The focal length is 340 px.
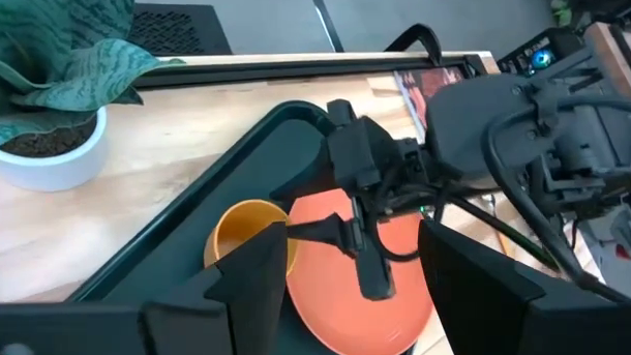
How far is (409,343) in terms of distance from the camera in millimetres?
426

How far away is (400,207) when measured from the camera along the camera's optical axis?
250mm

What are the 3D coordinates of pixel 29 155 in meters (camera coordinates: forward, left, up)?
(0.266, 0.226, 0.017)

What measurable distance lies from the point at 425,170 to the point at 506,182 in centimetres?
5.5

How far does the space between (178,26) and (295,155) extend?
513mm

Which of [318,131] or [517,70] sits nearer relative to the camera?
[318,131]

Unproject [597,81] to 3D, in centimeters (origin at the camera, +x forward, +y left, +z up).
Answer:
(242.6, -209.7, 71.6)

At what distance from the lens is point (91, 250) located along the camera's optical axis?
1.059 feet

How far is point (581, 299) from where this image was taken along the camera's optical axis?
5.7cm

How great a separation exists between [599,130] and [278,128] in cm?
35.8

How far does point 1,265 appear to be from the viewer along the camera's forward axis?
0.29 m

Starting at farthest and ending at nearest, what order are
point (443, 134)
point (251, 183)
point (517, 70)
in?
point (517, 70)
point (251, 183)
point (443, 134)

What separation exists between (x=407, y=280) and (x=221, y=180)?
29.7 centimetres

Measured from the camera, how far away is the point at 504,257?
7.6 centimetres

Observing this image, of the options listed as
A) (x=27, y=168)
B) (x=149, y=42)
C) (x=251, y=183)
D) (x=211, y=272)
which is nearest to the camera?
(x=211, y=272)

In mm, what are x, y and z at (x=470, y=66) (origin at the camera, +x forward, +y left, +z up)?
(771, -361, 259)

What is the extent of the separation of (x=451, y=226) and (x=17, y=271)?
58.3 centimetres

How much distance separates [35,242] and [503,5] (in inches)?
153.82

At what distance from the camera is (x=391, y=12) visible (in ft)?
7.14

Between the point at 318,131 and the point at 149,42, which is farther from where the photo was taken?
the point at 149,42

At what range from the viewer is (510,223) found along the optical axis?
68.1 centimetres

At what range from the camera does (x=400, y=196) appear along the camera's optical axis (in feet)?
0.75

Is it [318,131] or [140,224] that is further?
[318,131]
